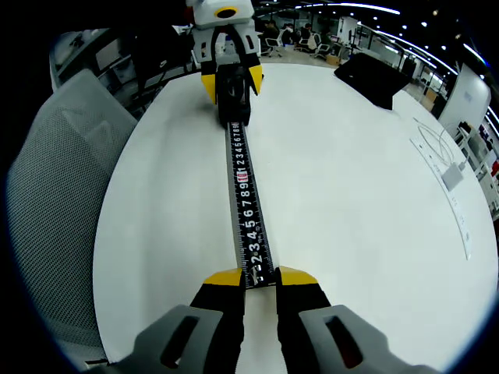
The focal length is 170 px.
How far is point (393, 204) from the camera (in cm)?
15.3
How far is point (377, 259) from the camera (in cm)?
12.1
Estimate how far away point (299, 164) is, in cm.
18.6
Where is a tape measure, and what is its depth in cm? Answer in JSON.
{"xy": [257, 265], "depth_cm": 11.7}
